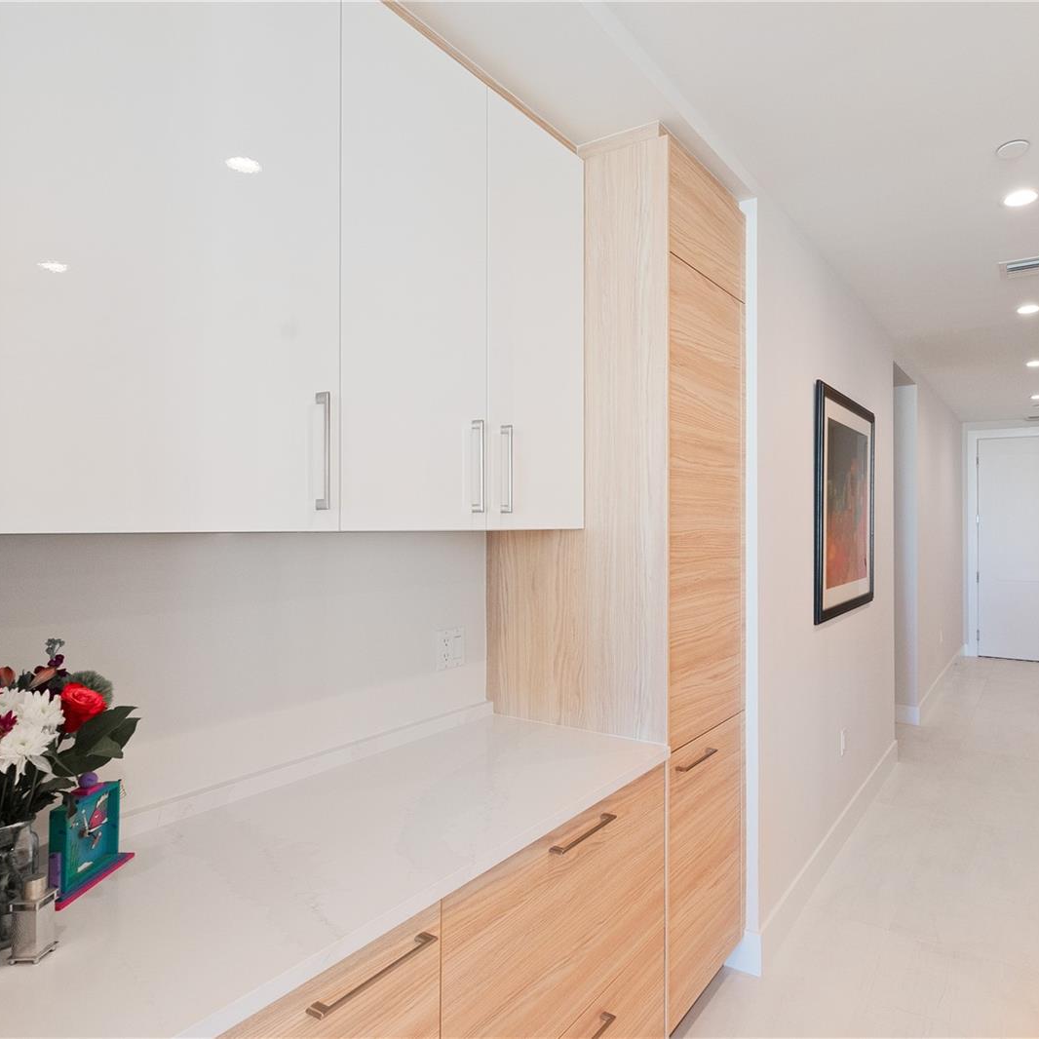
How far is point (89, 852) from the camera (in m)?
1.14
